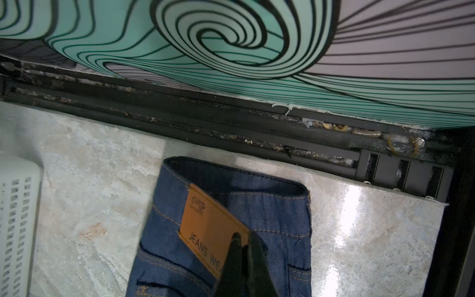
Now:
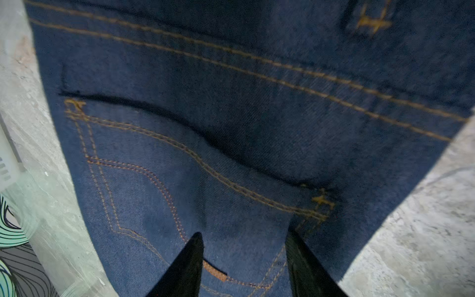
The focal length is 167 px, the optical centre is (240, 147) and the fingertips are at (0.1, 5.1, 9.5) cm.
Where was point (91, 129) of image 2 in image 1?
out of view
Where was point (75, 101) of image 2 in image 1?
[143, 287]
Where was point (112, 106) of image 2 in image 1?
[160, 288]
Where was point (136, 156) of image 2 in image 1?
out of view
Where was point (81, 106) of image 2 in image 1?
[145, 289]
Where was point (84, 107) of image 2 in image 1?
[146, 289]
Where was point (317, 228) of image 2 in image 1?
out of view
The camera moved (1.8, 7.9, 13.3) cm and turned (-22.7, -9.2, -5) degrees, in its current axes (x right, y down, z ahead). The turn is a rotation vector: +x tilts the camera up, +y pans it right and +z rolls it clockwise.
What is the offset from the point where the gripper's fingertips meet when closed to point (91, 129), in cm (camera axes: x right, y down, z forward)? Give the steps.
In image 1: out of view, so can't triangulate
Depth by eye: about 10.6 cm
Right of the camera = (x - centre x) * depth / focal length = (91 - 240) * 10.6 / 167 = -9.5 cm
Down from the camera = (y - centre y) * depth / focal length = (129 - 147) * 10.6 / 167 = -1.1 cm
From the fingertips = (right, down, depth) - fingertips = (-9.5, -1.1, 10.6) - (0.1, 5.1, 9.5) = (-9.6, -6.2, 1.1) cm
Would the fingertips close on that exact spot? no
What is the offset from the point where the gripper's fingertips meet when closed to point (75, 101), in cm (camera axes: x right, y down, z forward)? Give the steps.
In image 1: (143, 287)
Lens distortion: small
Corrected for the turn = (143, 287) rotated by (22.7, 9.2, 5) degrees = (184, 188)
Disparity in x = 184 - 75 = 109 px
Pixels from centre = 184 - 240 = -56 px
Depth = (focal length * move right - pixels from centre * move ahead) / disparity = (167 * 1.8 - (-56) * 13.3) / 109 = (300.6 - (-744.8)) / 109 = 1045.4 / 109 = 9.6 cm
Right of the camera: about -9.6 cm
Down from the camera: about -2.5 cm
From the fingertips = (right, down, depth) - fingertips = (-9.6, -2.5, 9.6) - (0.1, 5.1, 9.5) = (-9.7, -7.6, 0.1) cm
Would the fingertips close on that exact spot? no
